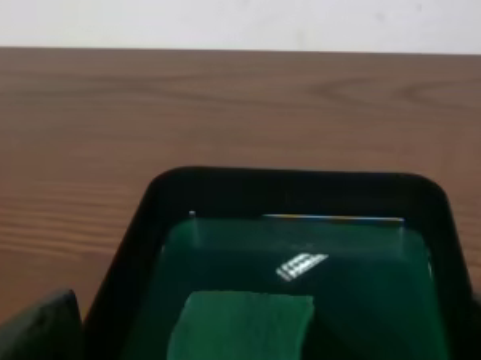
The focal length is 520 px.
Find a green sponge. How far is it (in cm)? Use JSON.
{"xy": [241, 328], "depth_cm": 28.6}
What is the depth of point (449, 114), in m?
0.479
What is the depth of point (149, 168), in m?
0.423
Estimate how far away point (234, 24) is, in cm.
58.8
